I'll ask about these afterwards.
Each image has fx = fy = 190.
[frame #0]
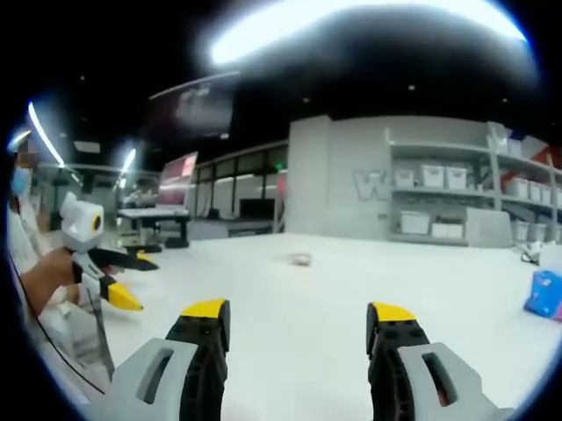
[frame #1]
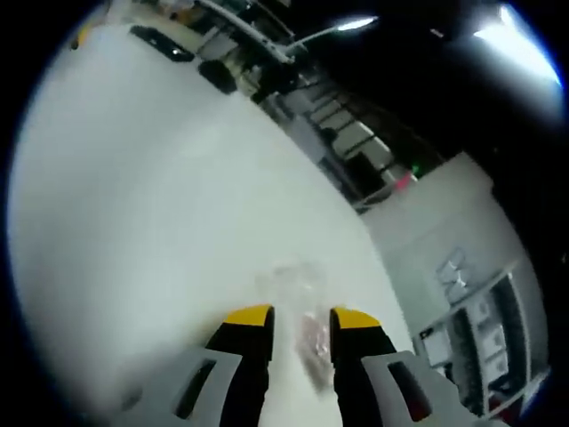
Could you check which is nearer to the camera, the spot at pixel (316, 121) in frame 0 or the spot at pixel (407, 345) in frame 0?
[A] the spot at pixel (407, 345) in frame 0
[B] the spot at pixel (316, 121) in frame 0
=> [A] the spot at pixel (407, 345) in frame 0
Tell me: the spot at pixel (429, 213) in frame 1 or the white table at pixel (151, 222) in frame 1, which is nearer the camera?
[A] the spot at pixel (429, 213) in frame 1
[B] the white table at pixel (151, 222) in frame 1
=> [B] the white table at pixel (151, 222) in frame 1
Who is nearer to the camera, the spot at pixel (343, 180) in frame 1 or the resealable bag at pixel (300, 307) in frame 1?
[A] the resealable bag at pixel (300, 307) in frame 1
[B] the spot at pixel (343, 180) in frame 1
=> [A] the resealable bag at pixel (300, 307) in frame 1
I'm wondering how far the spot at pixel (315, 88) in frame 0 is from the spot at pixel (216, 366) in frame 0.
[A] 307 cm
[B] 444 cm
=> [A] 307 cm
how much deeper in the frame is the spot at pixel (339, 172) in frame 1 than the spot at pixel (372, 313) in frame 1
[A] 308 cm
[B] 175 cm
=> [B] 175 cm
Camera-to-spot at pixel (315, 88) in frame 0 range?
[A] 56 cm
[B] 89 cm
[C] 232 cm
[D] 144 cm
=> [C] 232 cm
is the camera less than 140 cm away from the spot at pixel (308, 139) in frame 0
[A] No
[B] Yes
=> [A] No
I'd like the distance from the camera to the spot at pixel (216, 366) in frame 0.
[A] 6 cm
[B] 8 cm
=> [A] 6 cm
